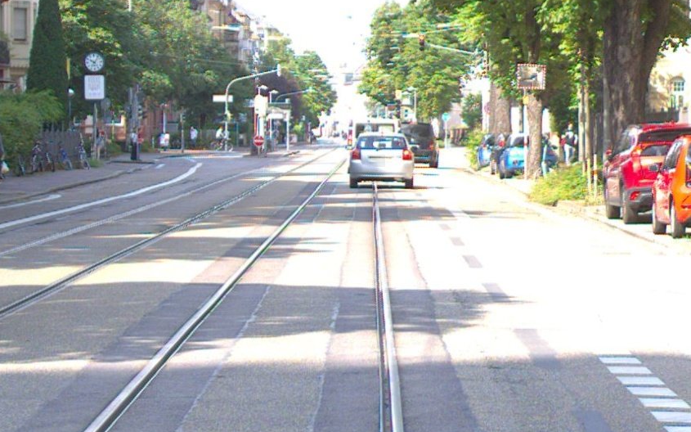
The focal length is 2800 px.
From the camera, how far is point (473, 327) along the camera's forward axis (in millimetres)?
20664

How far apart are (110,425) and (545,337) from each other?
706cm

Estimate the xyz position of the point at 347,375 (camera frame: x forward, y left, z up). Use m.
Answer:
(16.65, -0.01, -0.94)

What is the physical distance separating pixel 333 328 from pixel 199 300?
3482mm

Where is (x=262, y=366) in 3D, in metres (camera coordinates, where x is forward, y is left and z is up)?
(17.16, 0.50, -0.92)

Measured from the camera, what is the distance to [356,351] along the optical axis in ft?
59.9

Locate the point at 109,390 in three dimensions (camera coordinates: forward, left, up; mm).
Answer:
(15654, 1310, -964)

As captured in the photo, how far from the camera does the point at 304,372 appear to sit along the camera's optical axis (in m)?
16.8

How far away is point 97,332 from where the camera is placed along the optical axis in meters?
19.8

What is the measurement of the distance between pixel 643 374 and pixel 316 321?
4126 mm

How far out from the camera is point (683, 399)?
15.8 meters

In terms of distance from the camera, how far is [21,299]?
932 inches

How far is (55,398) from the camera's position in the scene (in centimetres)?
1515

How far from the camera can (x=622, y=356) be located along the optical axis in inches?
729

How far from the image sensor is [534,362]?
1806cm
